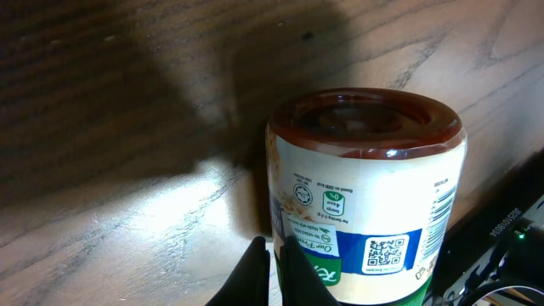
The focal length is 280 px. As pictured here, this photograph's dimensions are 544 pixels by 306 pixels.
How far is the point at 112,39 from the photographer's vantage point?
3.21 inches

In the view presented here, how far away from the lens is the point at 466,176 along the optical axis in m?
0.240

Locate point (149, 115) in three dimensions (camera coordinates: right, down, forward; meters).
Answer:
(-0.043, -0.013, 0.094)

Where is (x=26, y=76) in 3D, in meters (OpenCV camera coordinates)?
(-0.068, -0.021, 0.075)

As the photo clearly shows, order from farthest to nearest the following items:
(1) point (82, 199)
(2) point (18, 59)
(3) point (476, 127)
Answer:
1. (3) point (476, 127)
2. (1) point (82, 199)
3. (2) point (18, 59)

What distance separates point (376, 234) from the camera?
8.6 cm

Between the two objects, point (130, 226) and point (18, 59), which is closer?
point (18, 59)

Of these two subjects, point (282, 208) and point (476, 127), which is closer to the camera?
point (282, 208)

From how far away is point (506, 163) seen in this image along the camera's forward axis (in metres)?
0.277

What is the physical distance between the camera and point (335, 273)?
9.5cm

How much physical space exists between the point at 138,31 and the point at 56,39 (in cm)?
2.1

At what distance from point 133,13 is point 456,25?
17.0 centimetres

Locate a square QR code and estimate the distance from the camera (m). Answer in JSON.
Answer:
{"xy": [384, 253], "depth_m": 0.089}

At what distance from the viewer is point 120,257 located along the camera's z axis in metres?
0.108

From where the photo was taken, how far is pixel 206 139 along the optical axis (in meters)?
0.108

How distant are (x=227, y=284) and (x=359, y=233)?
0.147 ft

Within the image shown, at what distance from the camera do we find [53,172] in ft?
0.283

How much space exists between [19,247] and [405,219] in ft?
0.406
